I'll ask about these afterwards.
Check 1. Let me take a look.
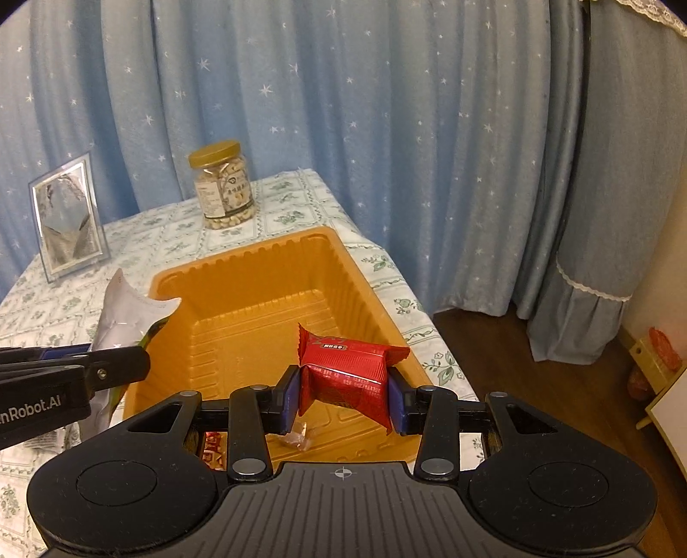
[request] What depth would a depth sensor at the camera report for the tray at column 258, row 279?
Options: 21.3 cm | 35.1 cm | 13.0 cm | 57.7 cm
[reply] 35.1 cm
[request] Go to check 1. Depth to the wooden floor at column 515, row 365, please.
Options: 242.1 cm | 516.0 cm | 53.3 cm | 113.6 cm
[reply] 113.6 cm
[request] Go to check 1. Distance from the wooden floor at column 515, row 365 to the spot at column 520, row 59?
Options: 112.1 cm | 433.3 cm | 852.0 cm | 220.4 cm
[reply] 112.1 cm
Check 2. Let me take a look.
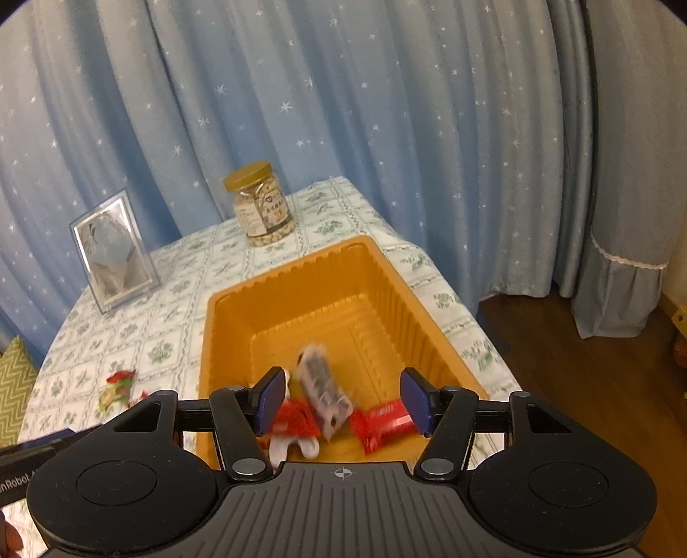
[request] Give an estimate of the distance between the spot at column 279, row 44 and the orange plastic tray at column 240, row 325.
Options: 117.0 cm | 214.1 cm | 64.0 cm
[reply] 64.0 cm
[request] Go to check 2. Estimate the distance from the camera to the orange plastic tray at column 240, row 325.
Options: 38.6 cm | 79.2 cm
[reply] 38.6 cm
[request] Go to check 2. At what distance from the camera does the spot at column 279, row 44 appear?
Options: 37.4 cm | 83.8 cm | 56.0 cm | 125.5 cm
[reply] 56.0 cm
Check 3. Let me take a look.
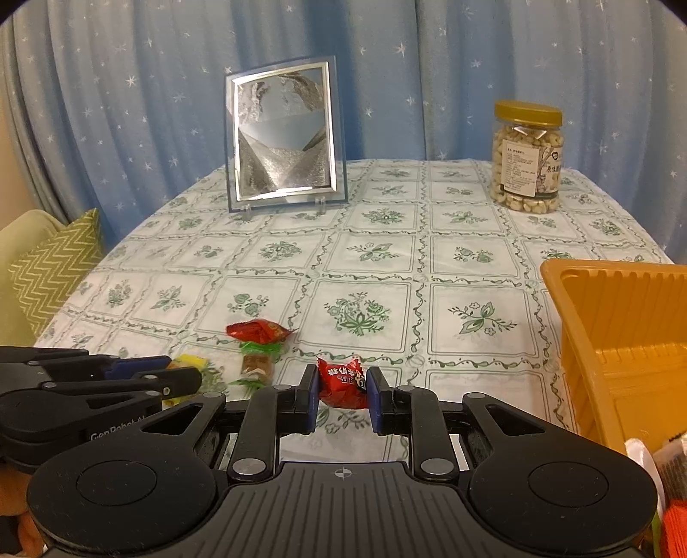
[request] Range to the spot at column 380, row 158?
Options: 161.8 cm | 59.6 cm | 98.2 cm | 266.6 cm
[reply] 59.6 cm
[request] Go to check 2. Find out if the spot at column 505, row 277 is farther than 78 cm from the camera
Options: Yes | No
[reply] Yes
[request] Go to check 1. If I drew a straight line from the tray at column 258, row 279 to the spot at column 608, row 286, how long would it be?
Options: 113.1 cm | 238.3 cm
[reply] 113.1 cm
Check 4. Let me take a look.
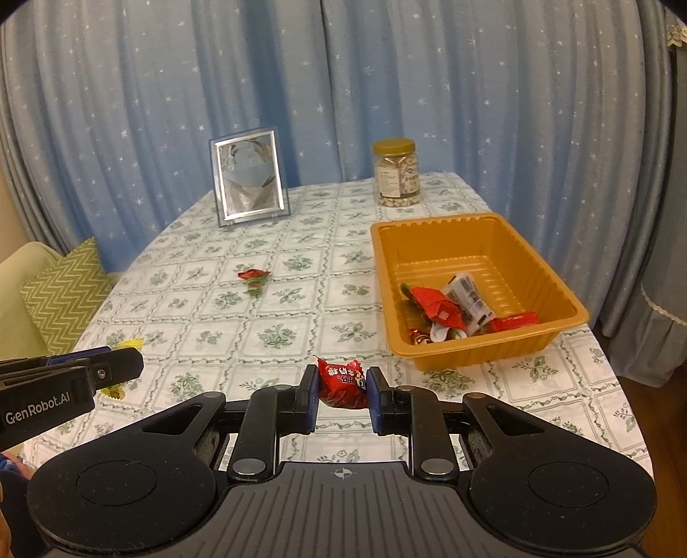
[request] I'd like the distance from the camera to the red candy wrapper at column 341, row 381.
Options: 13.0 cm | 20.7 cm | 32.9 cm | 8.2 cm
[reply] 13.0 cm
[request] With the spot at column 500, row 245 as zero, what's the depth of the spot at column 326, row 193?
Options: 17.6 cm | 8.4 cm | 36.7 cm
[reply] 36.7 cm
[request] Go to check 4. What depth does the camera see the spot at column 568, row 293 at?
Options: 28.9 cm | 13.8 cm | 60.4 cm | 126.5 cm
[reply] 28.9 cm
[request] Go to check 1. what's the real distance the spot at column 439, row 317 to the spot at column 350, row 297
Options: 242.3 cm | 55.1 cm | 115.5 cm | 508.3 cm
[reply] 115.5 cm
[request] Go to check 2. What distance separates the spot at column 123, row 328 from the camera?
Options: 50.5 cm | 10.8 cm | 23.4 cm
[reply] 50.5 cm
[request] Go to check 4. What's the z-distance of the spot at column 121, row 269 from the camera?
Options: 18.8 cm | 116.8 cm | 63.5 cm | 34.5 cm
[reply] 116.8 cm
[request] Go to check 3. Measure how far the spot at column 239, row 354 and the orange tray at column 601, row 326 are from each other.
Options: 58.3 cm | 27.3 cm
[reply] 27.3 cm
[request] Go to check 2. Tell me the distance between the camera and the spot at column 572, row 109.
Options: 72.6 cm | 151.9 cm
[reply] 72.6 cm
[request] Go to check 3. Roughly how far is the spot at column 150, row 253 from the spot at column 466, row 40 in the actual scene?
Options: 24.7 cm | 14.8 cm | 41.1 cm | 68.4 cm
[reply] 68.4 cm
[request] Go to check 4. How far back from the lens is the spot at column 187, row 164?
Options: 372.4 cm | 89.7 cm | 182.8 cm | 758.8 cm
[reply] 89.7 cm
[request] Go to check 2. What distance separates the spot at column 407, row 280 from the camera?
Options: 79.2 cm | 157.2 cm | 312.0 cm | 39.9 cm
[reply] 39.9 cm
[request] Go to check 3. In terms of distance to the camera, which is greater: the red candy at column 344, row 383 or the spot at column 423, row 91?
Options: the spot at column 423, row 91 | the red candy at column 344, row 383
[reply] the spot at column 423, row 91
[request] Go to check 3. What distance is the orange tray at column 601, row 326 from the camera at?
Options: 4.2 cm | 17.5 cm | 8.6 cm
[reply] 17.5 cm
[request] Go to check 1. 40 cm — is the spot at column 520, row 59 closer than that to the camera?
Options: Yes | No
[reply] No
